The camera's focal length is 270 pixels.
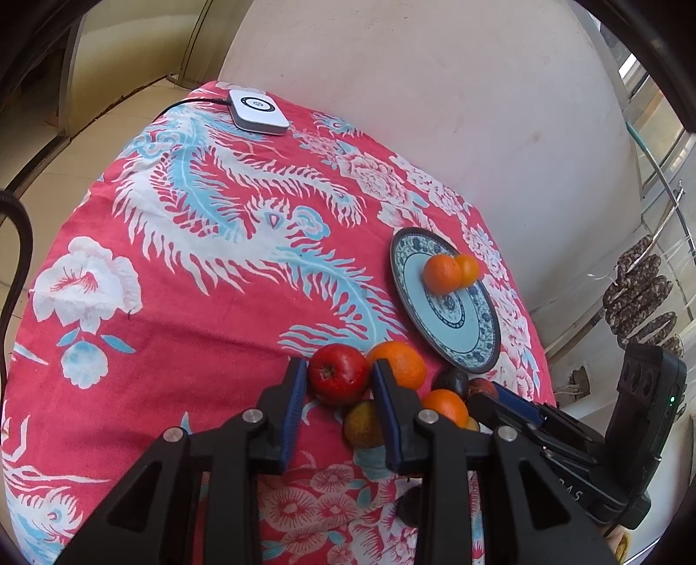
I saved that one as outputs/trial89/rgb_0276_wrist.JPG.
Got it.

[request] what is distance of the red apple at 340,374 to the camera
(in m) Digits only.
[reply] 0.112
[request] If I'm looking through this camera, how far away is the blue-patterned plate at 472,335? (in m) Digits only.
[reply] 0.225
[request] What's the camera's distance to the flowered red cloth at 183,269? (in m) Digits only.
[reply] 0.124
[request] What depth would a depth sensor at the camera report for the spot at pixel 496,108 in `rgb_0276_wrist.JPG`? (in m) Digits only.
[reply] 0.305
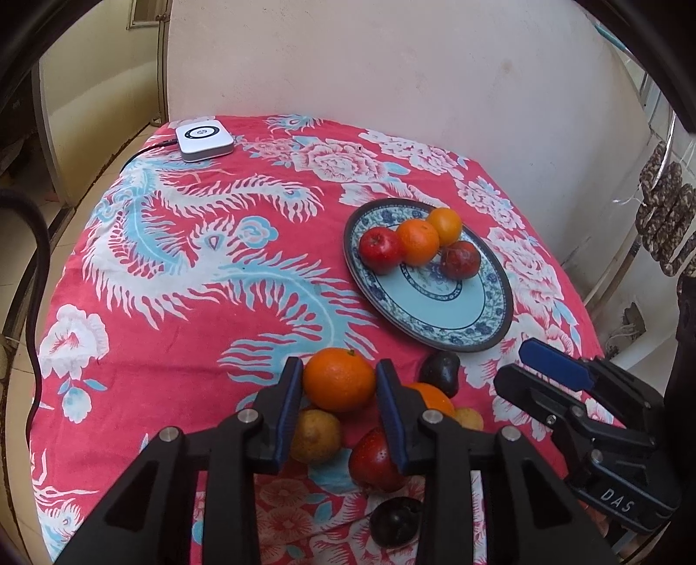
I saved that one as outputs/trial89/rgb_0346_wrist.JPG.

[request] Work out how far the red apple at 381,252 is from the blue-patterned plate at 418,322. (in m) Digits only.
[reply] 0.051
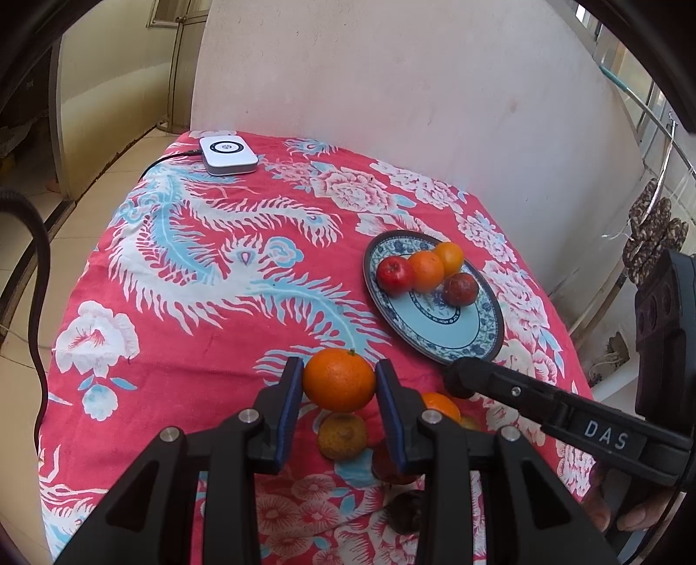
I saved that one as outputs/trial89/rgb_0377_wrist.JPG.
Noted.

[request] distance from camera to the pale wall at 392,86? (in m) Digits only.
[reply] 0.303
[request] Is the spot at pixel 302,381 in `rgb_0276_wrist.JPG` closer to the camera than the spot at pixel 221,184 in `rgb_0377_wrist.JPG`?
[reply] Yes.
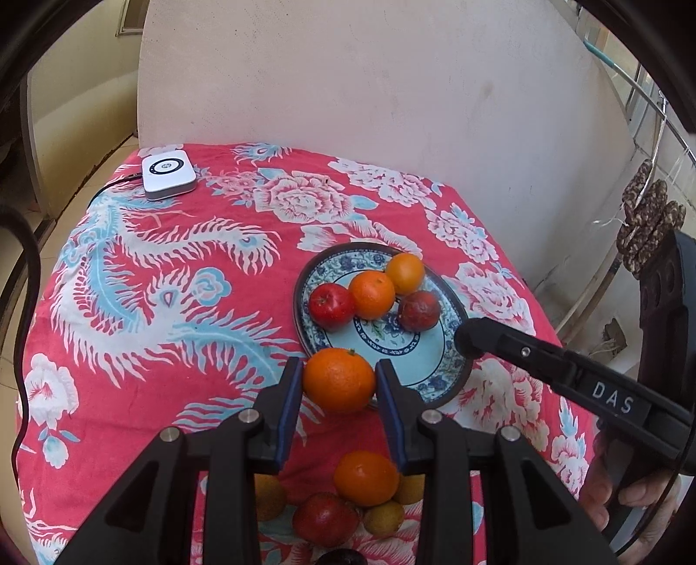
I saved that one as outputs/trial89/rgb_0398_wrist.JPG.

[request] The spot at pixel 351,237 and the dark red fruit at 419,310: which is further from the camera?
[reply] spot at pixel 351,237
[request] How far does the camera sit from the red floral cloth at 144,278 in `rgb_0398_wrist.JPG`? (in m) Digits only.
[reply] 0.164
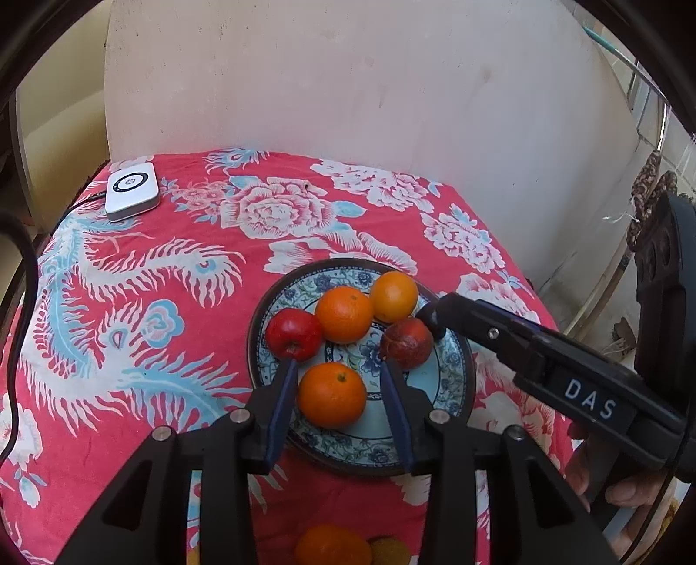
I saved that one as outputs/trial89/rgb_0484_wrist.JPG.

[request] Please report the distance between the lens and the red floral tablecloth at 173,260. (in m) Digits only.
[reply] 0.174
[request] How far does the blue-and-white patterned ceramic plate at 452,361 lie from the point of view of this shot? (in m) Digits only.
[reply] 0.172
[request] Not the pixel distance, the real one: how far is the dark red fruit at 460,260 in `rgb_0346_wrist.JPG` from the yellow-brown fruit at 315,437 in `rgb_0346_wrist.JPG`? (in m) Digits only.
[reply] 0.155
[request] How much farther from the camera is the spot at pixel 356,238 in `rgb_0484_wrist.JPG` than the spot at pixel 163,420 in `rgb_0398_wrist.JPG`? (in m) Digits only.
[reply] 0.127
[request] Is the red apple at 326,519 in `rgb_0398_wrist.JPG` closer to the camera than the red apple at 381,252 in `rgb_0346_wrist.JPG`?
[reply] Yes.
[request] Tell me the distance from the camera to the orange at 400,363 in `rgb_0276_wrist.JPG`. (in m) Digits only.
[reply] 0.128
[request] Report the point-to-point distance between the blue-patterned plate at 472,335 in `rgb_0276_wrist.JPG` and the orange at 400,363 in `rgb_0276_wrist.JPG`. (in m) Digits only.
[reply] 0.136
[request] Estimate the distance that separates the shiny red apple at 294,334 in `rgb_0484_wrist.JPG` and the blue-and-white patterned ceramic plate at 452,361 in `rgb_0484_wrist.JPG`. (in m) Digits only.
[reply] 0.114
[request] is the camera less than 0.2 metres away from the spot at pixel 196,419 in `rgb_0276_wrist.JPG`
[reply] Yes.
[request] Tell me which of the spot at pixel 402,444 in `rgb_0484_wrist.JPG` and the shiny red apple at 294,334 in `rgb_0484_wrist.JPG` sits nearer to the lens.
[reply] spot at pixel 402,444 in `rgb_0484_wrist.JPG`
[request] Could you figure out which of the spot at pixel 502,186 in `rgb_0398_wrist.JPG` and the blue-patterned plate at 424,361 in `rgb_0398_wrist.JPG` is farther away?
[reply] spot at pixel 502,186 in `rgb_0398_wrist.JPG`
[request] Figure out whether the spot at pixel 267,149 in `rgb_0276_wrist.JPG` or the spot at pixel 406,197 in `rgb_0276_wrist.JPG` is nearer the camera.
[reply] spot at pixel 267,149 in `rgb_0276_wrist.JPG`
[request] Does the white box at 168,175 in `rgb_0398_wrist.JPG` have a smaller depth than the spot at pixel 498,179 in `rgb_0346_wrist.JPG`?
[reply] Yes.
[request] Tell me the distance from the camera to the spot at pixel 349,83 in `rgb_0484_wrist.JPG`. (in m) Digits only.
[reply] 0.256
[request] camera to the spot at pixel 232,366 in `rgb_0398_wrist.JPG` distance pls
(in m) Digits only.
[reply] 0.150
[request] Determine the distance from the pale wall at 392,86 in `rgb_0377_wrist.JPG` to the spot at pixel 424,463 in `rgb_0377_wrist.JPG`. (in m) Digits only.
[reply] 0.442
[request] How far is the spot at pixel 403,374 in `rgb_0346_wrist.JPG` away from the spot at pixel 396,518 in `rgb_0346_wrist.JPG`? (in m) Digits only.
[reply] 0.081
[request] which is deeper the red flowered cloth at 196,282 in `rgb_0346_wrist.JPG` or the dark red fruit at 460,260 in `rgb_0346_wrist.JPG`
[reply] dark red fruit
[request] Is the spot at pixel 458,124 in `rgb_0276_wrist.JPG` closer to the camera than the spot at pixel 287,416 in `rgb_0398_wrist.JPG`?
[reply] No.
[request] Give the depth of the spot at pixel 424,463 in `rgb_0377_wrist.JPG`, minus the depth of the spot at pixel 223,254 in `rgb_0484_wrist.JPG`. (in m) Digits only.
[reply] -0.126
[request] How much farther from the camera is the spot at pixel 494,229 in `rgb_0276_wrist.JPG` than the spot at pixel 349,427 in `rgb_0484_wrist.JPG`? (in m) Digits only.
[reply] 0.421
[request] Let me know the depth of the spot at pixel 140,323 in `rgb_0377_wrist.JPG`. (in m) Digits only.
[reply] 0.134
